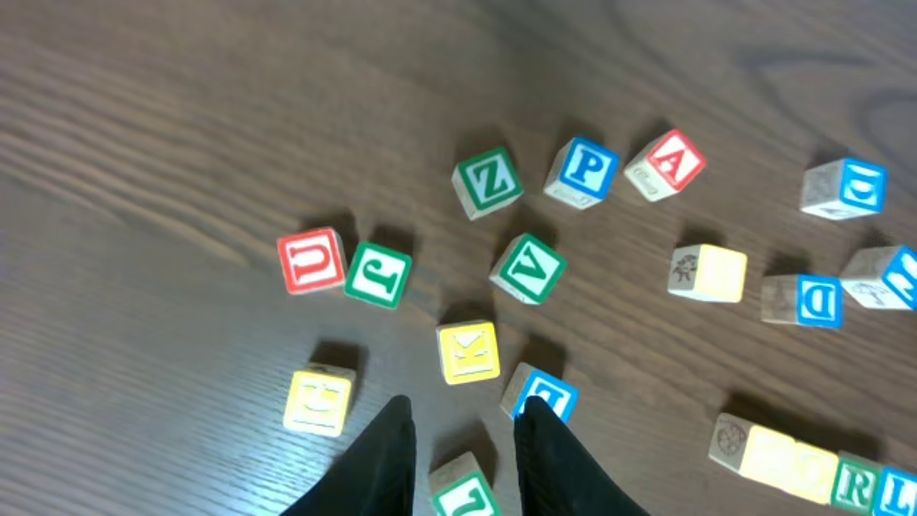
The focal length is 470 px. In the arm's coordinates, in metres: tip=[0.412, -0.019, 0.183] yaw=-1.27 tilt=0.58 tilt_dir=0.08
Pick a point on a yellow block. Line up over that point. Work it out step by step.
Yellow block: at (469, 356)
Going straight down, the gripper lands at: (414, 348)
Gap right in the image: about 0.029 m
Gap up in the image: about -0.002 m
Image right, in the arm's axes = (cos(yaw), sin(yaw)) = (cos(-1.27), sin(-1.27)) = (0.296, -0.955)
Image up, in the arm's axes = (-sin(yaw), cos(yaw)) = (0.955, 0.296)
Move = gap right * image right + gap up * image up = 0.029 * (0.296, -0.955) + (-0.002) * (0.955, 0.296) = (0.007, -0.028) m
Target = tip + move = (0.412, -0.019) + (0.007, -0.028) = (0.419, -0.047) m
Length of the move = sqrt(0.007^2 + (-0.028)^2) = 0.029 m
Lined up already (within 0.02 m)? 0.029 >= 0.02, so no
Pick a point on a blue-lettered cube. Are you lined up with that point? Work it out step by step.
Blue-lettered cube: at (578, 185)
Going straight down, the gripper lands at: (414, 348)
Gap right in the image: about 0.090 m
Gap up in the image: about 0.096 m
Image right, in the arm's axes = (cos(yaw), sin(yaw)) = (cos(-1.27), sin(-1.27)) = (0.296, -0.955)
Image up, in the arm's axes = (-sin(yaw), cos(yaw)) = (0.955, 0.296)
Move = gap right * image right + gap up * image up = 0.090 * (0.296, -0.955) + 0.096 * (0.955, 0.296) = (0.118, -0.058) m
Target = tip + move = (0.412, -0.019) + (0.118, -0.058) = (0.530, -0.077) m
Length of the move = sqrt(0.118^2 + (-0.058)^2) = 0.131 m
Lined up (within 0.02 m)? 0.131 >= 0.02, so no
